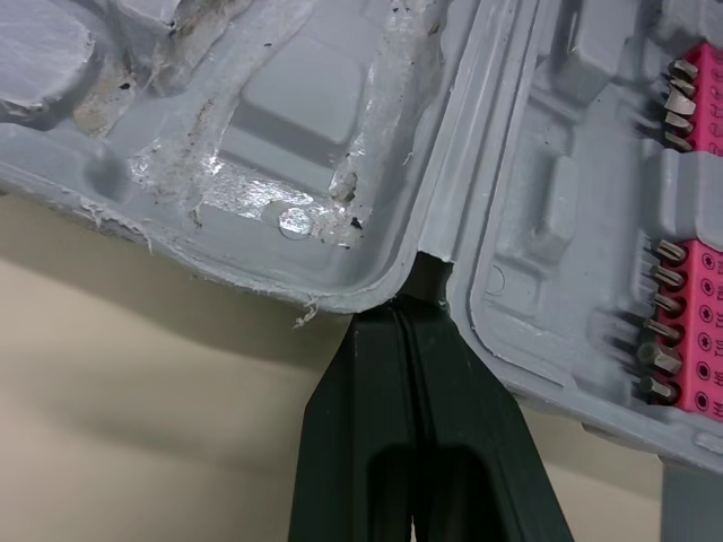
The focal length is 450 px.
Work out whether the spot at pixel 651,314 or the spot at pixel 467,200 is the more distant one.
the spot at pixel 651,314
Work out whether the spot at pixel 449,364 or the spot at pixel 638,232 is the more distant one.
the spot at pixel 638,232
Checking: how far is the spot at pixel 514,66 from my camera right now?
0.112 m
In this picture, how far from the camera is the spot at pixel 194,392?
0.106 m
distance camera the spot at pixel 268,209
0.100 m
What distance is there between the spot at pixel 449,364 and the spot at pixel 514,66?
0.084 m
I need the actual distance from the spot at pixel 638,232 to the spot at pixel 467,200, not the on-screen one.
0.068 m
